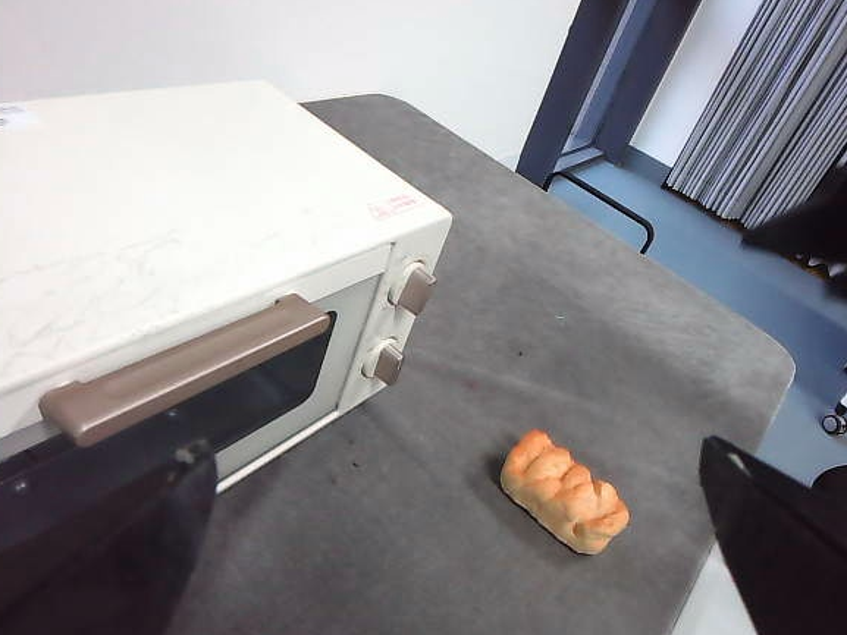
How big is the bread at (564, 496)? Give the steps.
Real span: about 10.2 cm
Edges: (510, 453), (614, 535)
Span in pixels = sqrt((614 - 510)^2 + (535 - 453)^2) = 132 px
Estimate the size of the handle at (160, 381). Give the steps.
Real span: about 13.3 cm
Edges: (56, 423), (326, 315)
Span in pixels = sqrt((326 - 56)^2 + (423 - 315)^2) = 291 px
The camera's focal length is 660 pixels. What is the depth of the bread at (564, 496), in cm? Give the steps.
Depth = focal length * real span / span in pixels = 660 * 10.2 / 132 = 51.0 cm
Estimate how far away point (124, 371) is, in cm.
28.9
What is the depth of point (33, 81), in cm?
64.8
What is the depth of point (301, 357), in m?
0.444
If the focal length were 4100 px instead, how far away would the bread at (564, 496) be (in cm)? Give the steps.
Depth = focal length * real span / span in pixels = 4100 * 10.2 / 132 = 316.8 cm
